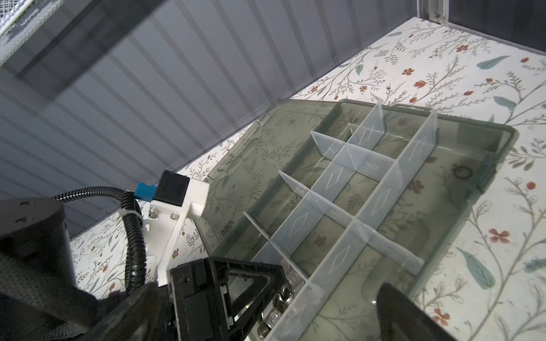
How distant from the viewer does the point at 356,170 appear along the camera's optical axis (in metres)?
0.311

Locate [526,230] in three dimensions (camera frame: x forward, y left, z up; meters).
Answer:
(0.198, -0.222, -0.049)

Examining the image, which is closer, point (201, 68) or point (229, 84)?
point (201, 68)

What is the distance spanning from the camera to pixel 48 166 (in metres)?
0.556

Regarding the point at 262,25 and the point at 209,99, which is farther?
the point at 209,99

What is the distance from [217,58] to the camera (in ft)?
1.525

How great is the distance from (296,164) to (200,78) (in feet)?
1.016

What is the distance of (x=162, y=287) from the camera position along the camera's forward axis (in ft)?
0.543

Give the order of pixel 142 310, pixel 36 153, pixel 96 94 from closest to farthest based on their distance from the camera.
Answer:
pixel 142 310
pixel 96 94
pixel 36 153

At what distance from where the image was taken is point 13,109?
1.496ft

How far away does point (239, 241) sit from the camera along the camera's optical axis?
316 mm

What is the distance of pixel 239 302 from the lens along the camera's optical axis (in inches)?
8.10

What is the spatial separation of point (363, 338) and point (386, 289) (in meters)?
0.160

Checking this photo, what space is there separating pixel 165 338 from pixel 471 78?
44.4cm

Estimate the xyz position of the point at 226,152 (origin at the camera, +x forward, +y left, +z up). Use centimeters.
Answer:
(51.9, 11.3, 3.9)

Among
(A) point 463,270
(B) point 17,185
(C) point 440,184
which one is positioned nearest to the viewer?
(A) point 463,270

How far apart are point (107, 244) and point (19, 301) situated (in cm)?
54.7

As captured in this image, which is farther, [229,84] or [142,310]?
[229,84]

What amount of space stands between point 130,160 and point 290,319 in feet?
1.896

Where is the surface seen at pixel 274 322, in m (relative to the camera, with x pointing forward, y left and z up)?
(0.222, -0.001, -0.144)

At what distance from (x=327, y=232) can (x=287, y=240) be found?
55 millimetres

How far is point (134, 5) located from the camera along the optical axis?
0.386 meters

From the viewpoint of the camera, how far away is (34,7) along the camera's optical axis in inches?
11.05
